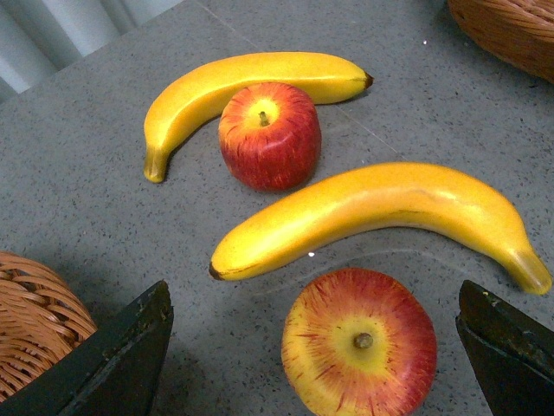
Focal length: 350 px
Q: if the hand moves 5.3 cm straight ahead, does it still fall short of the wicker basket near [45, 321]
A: No.
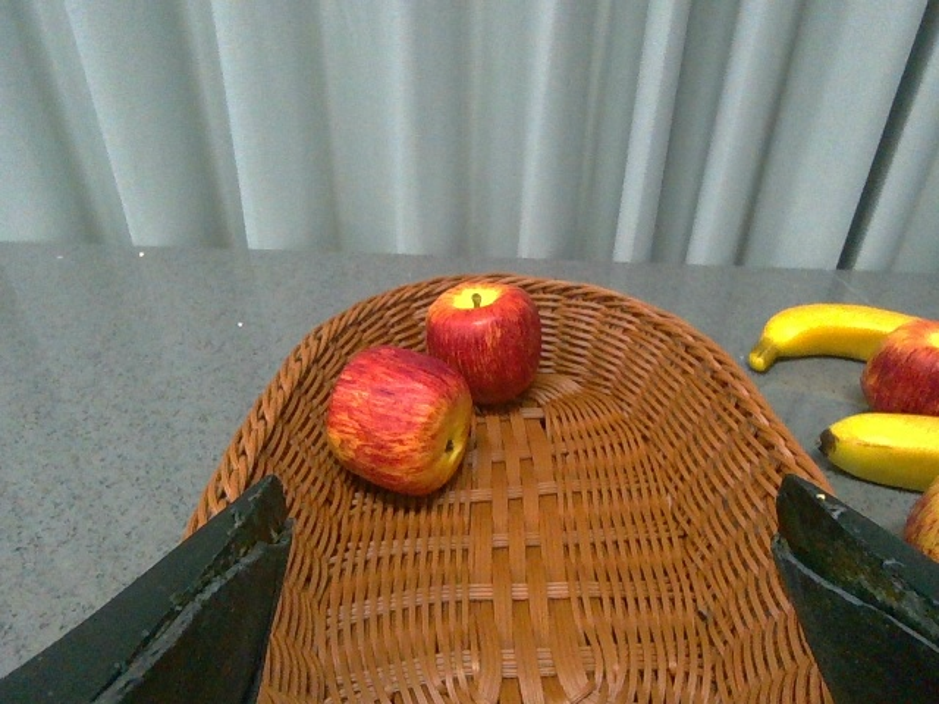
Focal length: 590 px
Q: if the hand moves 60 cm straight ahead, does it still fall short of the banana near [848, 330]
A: No.
